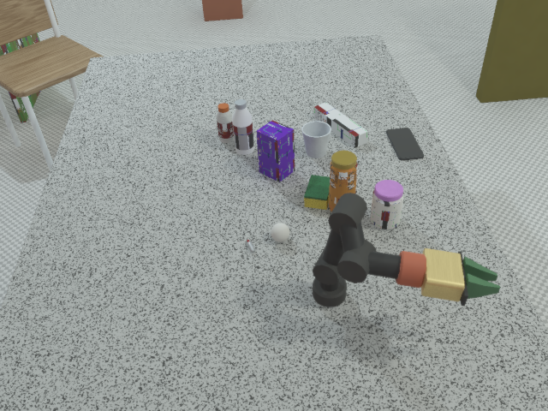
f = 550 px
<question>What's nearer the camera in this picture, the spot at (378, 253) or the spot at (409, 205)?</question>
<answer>In the comparison between the spot at (378, 253) and the spot at (409, 205), the closer to the camera is the spot at (378, 253).</answer>
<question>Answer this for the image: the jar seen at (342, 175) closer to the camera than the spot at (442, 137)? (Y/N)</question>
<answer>Y.</answer>
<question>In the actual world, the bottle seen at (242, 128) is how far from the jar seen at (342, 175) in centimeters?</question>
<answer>The bottle seen at (242, 128) and the jar seen at (342, 175) sit about 36 centimeters from each other.</answer>
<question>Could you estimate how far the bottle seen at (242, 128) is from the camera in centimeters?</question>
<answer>The picture puts the bottle seen at (242, 128) at a depth of 145 centimeters.</answer>
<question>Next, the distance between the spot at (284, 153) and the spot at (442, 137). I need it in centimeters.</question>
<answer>The Euclidean distance from the spot at (284, 153) to the spot at (442, 137) measures 160 centimeters.</answer>
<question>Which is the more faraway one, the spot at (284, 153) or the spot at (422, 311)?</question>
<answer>Of the spot at (284, 153) and the spot at (422, 311), the one farther from the camera is the spot at (284, 153).</answer>
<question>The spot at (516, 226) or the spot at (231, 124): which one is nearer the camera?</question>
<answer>The spot at (516, 226) and the spot at (231, 124) differ in depth, and the closer of them is the spot at (231, 124).</answer>
